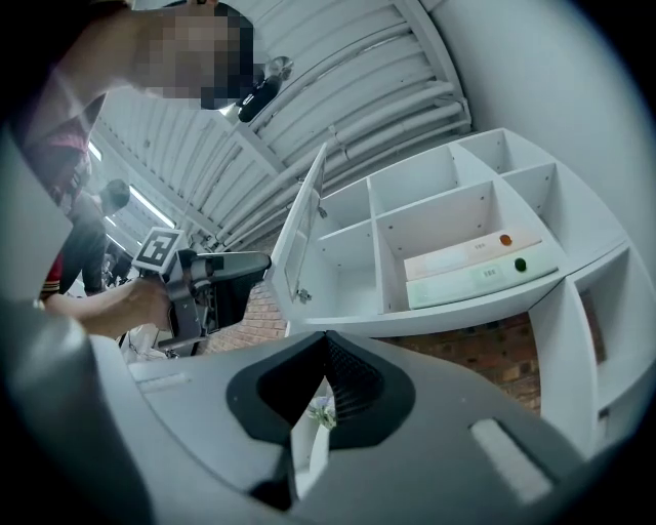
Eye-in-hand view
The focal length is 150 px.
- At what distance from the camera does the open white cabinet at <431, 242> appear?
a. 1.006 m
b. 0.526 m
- b
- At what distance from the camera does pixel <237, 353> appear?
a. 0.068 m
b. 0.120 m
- a
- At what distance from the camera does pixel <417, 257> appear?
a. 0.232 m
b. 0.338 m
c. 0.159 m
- b
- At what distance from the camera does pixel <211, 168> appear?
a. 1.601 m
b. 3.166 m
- a
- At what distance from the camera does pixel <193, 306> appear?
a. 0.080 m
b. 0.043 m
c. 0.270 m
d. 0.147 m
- d
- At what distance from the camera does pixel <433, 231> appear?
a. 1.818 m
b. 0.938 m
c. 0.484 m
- c
